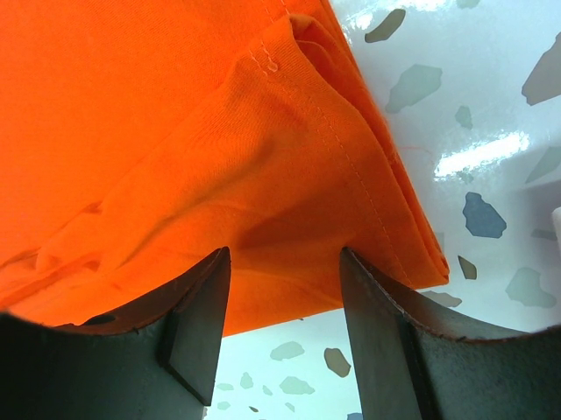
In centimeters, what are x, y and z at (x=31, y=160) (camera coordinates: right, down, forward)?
(-13.2, -2.8, 17.6)

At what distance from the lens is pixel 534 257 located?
13.2 centimetres

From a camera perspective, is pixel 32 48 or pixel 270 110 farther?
pixel 32 48

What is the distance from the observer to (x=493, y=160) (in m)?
0.122

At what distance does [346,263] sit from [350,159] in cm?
4.0

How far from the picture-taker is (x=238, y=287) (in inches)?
6.66

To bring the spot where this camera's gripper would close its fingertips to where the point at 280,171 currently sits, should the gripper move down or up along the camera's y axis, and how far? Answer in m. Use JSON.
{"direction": "up", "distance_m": 0.035}

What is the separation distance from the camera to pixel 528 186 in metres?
0.123

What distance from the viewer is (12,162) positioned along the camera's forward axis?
0.589 feet

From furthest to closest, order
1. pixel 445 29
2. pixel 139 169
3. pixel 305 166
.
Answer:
1. pixel 139 169
2. pixel 305 166
3. pixel 445 29

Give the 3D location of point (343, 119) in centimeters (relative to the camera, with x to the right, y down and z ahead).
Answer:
(2.0, -3.4, 12.3)

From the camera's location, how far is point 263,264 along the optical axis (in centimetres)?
16.0

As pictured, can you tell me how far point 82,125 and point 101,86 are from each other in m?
0.023

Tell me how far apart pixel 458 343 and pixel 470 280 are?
0.359 ft

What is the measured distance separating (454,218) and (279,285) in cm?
8.2

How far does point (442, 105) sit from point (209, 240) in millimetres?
112

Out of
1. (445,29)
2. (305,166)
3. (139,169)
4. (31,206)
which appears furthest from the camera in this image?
(31,206)

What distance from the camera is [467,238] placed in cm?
13.6

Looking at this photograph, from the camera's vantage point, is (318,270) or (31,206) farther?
(31,206)

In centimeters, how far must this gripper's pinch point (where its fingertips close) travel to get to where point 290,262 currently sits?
0.8

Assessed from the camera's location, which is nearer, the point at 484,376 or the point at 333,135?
the point at 484,376

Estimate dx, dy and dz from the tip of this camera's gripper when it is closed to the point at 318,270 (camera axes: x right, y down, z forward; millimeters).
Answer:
(15, 7, 5)

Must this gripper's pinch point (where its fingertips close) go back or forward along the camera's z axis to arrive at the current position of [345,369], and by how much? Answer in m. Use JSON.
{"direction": "forward", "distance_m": 0.032}

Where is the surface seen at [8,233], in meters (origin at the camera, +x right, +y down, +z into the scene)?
(-0.167, 0.011, 0.203)

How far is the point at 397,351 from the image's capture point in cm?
7.3

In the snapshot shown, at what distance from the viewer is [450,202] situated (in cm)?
13.2

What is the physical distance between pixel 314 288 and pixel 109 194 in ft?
0.363
